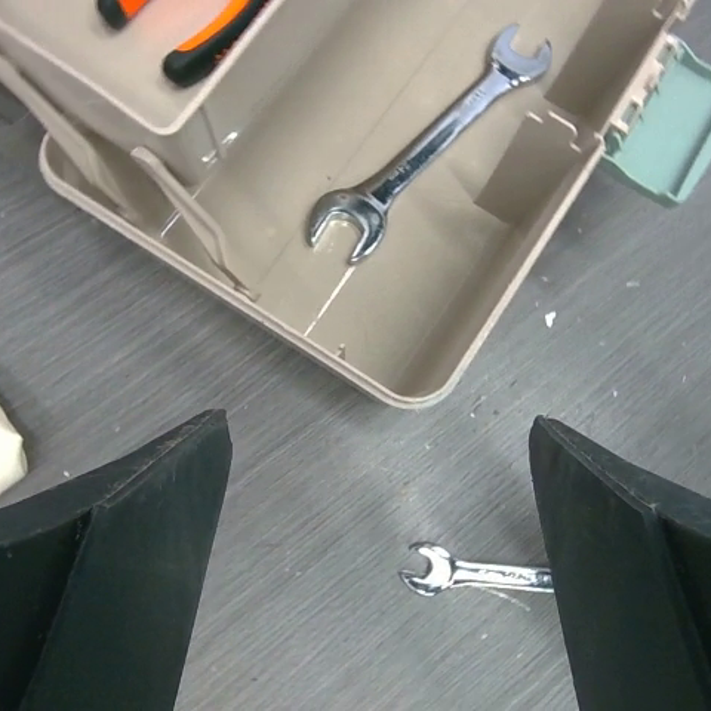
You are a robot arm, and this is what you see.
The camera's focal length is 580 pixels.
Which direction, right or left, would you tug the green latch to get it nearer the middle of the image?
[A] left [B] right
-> [A]
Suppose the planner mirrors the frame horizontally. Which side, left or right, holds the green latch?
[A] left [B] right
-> [A]
